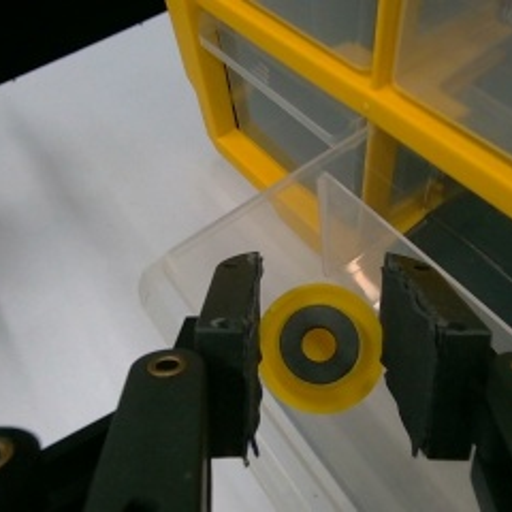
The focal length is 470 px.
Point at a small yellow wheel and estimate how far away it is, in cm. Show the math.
Location: (321, 329)
Edges: (321, 284), (321, 412)
Apparent size = 412 - 284 = 128 px
Real size ≈ 2.4 cm
Distance = focal length × real size / apparent size = 470 × 2.4 / 128 = 8.8 cm
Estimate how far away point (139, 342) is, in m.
0.25
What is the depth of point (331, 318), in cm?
8.9
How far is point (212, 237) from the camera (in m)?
0.16
